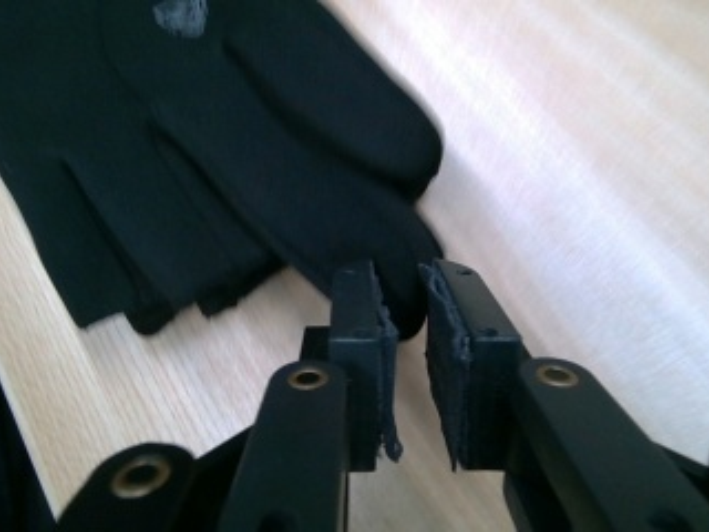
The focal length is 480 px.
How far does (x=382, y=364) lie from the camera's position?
0.07 metres

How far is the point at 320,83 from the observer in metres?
0.12

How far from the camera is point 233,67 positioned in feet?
0.41

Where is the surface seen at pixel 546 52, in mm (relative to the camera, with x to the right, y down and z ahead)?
(59, -66, 147)

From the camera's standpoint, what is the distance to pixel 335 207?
0.12 m

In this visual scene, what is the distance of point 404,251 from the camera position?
101 millimetres

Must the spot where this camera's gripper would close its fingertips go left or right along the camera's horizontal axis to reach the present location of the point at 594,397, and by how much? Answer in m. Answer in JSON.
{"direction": "right", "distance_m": 0.022}

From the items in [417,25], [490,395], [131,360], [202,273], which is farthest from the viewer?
[417,25]

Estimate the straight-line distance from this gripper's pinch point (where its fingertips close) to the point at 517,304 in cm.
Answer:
3.7

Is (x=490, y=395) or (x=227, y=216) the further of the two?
(x=227, y=216)

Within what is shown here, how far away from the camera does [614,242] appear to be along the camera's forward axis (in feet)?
0.42

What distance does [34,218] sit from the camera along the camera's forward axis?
0.12m

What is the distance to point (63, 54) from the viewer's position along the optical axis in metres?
0.13

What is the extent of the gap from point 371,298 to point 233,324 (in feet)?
0.20

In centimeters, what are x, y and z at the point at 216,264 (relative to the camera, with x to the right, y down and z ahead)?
(-3.2, 0.0, 11.4)

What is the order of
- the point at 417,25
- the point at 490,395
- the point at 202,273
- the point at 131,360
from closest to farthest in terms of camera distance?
the point at 490,395 < the point at 202,273 < the point at 131,360 < the point at 417,25

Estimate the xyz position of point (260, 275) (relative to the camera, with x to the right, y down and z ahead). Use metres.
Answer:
(-0.025, 0.003, 0.129)

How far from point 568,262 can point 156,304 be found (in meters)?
0.11

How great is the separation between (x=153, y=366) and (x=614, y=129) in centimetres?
14.7

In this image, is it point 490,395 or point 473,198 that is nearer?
point 490,395

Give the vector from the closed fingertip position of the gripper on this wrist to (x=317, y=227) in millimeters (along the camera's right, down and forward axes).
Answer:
(-19, -16, 2)

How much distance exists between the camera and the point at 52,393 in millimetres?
134

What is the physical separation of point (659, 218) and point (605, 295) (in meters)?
0.03

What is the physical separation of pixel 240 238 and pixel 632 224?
104mm

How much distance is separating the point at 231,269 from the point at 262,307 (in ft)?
0.07

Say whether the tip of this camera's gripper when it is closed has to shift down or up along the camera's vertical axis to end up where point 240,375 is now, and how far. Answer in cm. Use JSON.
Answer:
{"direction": "down", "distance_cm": 2.3}

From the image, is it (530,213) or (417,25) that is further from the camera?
(417,25)
